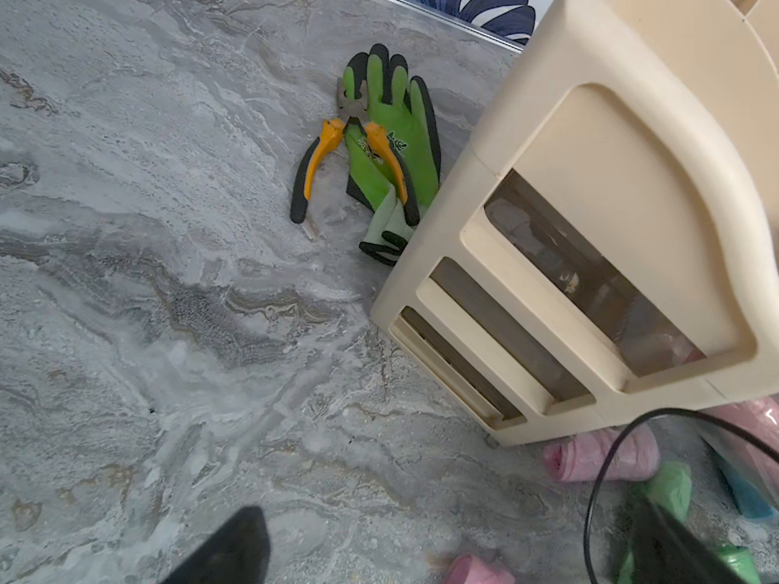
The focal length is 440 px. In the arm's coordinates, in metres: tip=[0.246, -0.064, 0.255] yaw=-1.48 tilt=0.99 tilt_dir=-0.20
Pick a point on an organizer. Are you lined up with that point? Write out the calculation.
Organizer: at (583, 216)
Going straight down, the gripper lands at: (313, 521)
Error right in the picture ≈ 0.067 m
Error up in the picture ≈ 0.106 m
Picture right, in the arm's axes = (cos(yaw), sin(yaw)) = (cos(-1.48), sin(-1.48)) = (0.091, -0.996)
Picture up, in the arm's axes = (-sin(yaw), cos(yaw)) = (0.996, 0.091)
Move = error right × picture right + error up × picture up = 0.067 × (0.091, -0.996) + 0.106 × (0.996, 0.091) = (0.112, -0.057) m
New position = tip + move = (0.246, -0.064) + (0.112, -0.057) = (0.358, -0.121) m
Distance to move = √(0.112² + (-0.057)²) = 0.126 m
Lined up (within 0.02 m)? 0.126 ≥ 0.02, so no
